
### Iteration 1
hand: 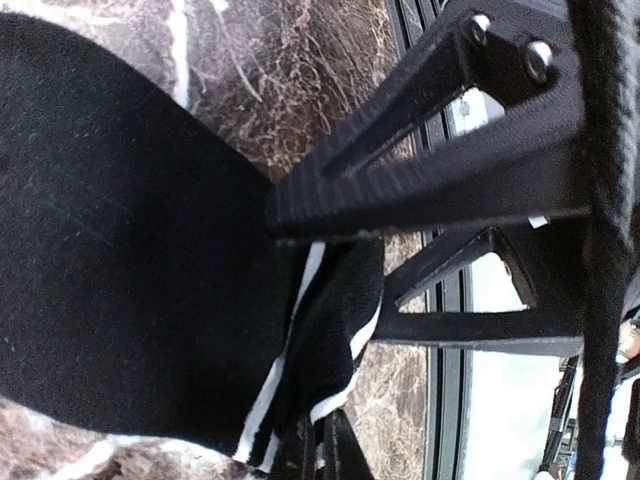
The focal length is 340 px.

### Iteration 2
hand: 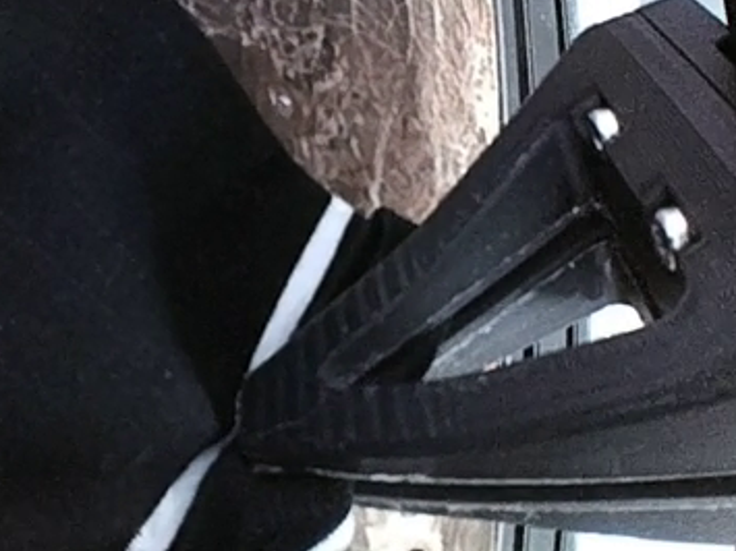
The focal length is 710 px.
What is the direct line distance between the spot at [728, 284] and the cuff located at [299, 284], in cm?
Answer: 6.6cm
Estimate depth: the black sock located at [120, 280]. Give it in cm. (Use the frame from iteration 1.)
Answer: 6.9cm
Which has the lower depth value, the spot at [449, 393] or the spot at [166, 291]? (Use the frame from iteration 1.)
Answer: The spot at [166, 291]
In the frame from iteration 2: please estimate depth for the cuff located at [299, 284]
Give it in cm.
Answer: 11.1cm
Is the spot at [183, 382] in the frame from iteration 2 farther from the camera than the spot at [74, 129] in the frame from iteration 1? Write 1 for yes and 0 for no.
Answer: 1
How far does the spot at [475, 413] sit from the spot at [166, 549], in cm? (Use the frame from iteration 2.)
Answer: 4.9cm
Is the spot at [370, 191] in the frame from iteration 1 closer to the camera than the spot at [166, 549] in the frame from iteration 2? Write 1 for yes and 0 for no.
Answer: 1
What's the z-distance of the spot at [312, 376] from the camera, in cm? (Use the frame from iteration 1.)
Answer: 9.2cm
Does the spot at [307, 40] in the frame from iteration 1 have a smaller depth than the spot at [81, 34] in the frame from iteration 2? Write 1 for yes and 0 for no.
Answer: 0
